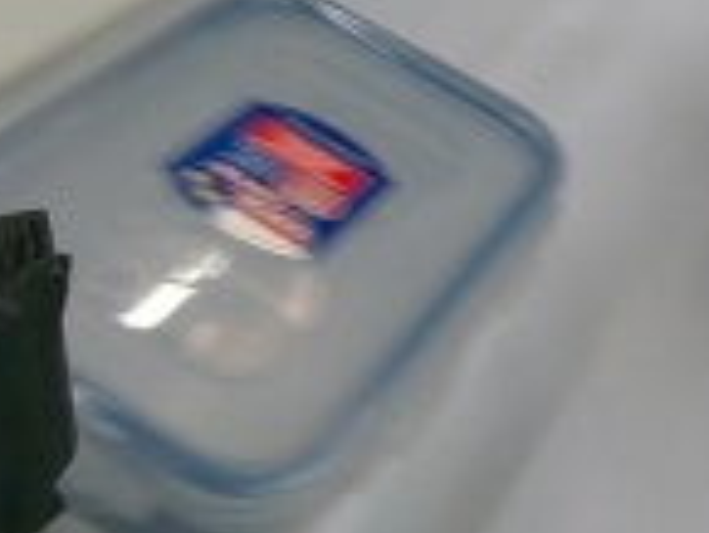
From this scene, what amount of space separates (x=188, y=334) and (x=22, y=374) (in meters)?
0.103

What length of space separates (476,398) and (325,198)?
2.69 inches

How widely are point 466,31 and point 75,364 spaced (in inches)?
8.19

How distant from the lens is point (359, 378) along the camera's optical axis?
0.614ft

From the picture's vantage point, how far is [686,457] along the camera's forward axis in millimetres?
249

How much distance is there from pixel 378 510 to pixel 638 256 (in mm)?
112

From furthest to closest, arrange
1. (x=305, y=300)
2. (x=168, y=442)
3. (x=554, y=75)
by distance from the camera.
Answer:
(x=554, y=75) → (x=305, y=300) → (x=168, y=442)

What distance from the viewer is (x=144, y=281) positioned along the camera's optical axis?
192 mm

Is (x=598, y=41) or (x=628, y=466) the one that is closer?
(x=628, y=466)

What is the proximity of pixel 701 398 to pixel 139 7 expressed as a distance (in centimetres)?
18.8

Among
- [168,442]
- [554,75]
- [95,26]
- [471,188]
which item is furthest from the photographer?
[554,75]

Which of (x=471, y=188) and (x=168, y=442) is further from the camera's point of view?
(x=471, y=188)

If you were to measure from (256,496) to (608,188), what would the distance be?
0.574ft

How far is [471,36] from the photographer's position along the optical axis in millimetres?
346

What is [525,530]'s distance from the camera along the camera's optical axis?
0.751 feet

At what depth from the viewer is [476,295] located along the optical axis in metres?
0.207

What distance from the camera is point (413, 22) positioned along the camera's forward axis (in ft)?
1.134

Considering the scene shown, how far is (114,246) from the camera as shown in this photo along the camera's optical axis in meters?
0.197

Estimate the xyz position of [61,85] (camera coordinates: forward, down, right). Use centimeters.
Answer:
(29.5, -4.9, -7.7)

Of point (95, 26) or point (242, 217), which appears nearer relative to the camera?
point (242, 217)

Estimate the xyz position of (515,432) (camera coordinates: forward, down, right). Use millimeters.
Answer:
(246, 39, 38)

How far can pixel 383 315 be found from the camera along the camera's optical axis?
197 millimetres

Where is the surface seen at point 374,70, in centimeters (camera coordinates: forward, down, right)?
(24.5, -4.5, 0.5)
